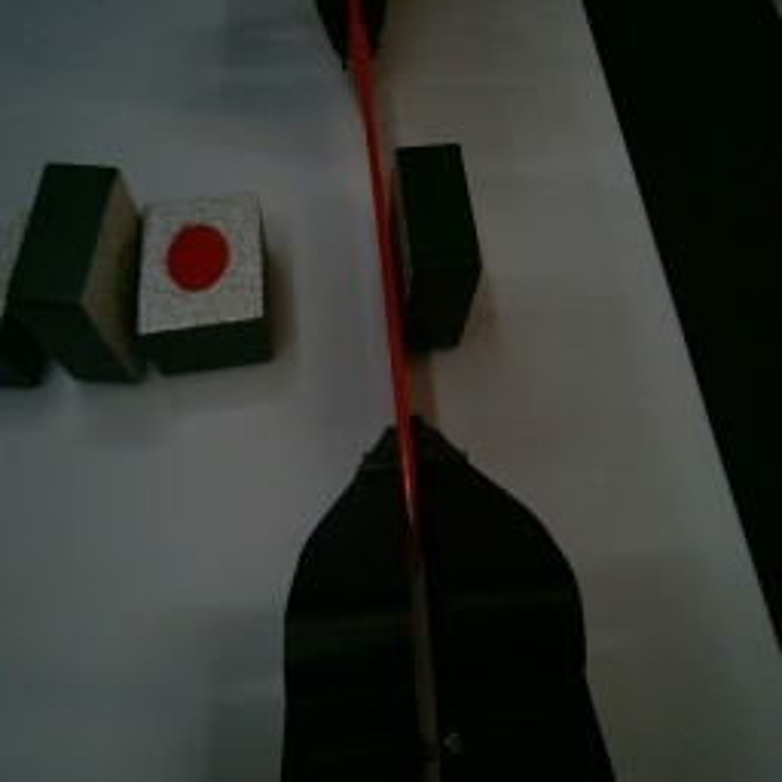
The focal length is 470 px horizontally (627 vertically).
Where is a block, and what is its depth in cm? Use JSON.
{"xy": [206, 291], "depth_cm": 12.2}
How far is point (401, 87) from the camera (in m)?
0.169
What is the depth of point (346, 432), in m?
0.137
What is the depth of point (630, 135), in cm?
16.8
